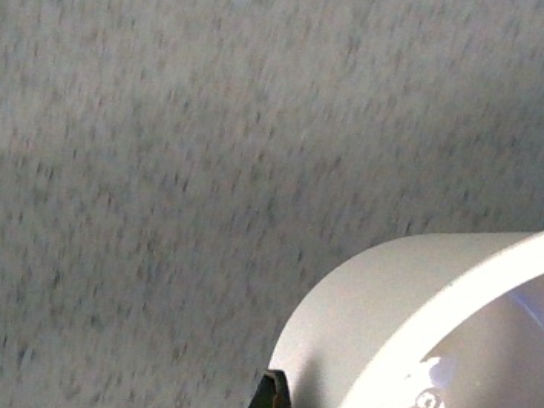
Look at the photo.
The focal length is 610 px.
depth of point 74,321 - 23.0 centimeters
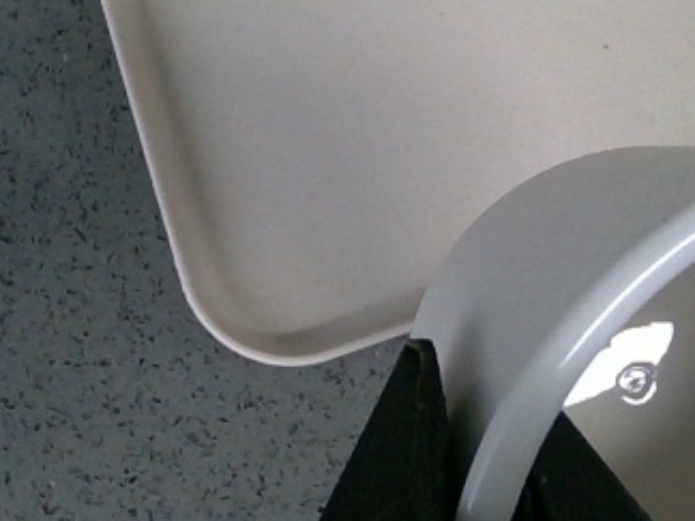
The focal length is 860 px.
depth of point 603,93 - 27.1 centimeters
